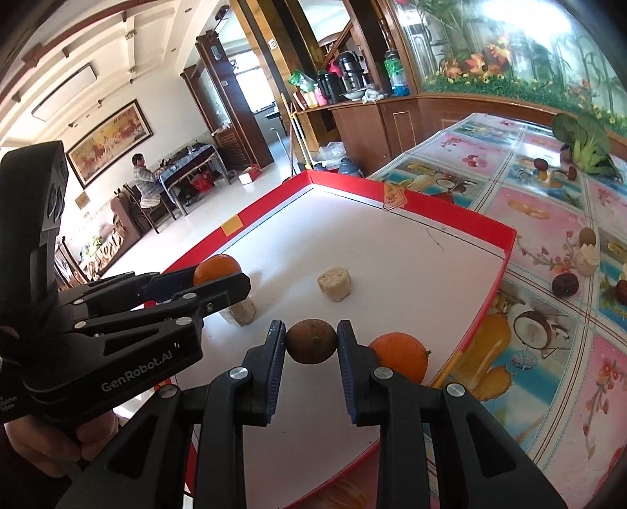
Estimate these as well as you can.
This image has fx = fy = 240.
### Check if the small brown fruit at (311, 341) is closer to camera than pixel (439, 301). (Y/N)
Y

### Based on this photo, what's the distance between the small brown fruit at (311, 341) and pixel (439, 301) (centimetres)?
9 cm

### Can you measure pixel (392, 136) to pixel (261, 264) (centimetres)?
140 cm

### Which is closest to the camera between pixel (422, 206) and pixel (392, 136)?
pixel (422, 206)

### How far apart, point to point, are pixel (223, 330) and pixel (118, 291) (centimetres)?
9 cm

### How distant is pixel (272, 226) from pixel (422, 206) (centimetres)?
17 cm

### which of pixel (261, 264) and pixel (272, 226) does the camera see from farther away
pixel (272, 226)

